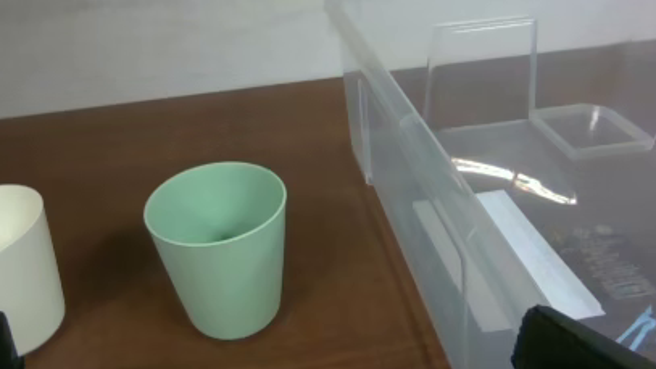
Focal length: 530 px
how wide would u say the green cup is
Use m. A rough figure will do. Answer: roughly 0.07 m
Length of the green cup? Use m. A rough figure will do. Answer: roughly 0.10 m
